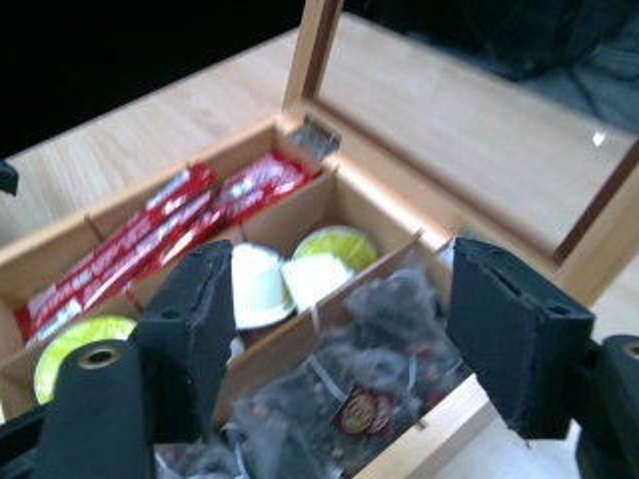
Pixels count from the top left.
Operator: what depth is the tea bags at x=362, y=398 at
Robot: I'd estimate 18.0 centimeters.
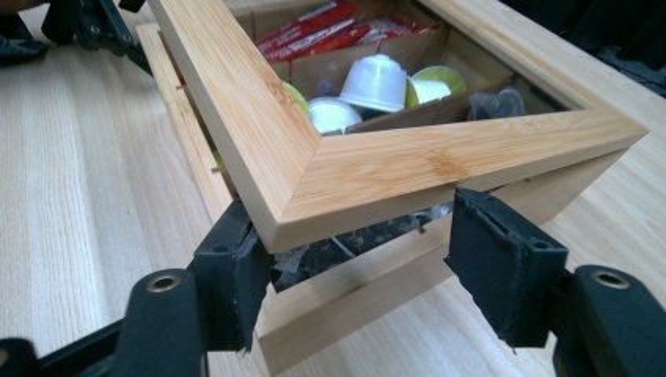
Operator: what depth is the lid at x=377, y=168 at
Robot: I'd estimate 9.2 centimeters.
